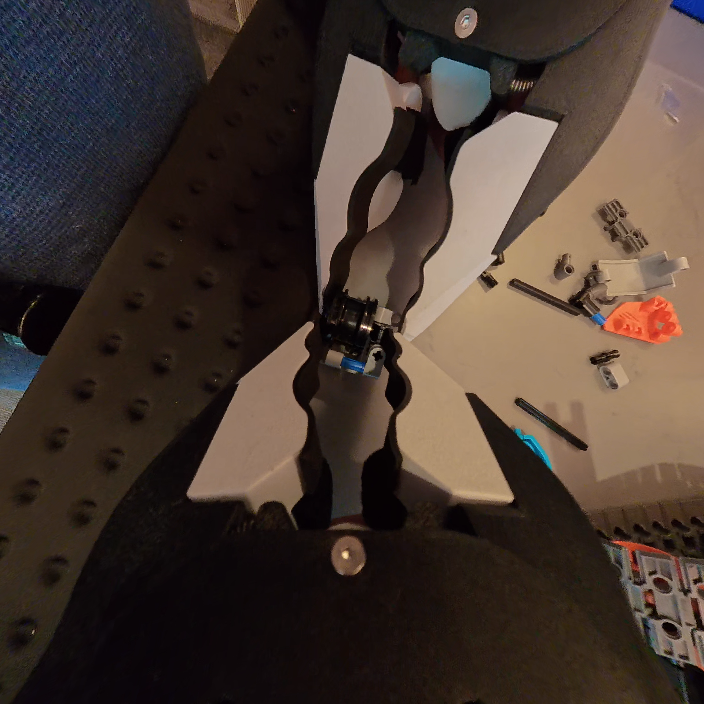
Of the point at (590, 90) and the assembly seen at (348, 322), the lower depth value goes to the point at (590, 90).
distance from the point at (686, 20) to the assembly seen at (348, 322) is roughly 0.39 m
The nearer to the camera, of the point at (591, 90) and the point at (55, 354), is the point at (591, 90).
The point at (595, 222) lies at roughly 0.20 m from the camera.
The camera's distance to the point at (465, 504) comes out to 0.06 m.
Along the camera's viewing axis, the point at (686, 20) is 0.24 m out.
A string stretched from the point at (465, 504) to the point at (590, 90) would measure 0.11 m.
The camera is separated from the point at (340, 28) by 0.10 m.
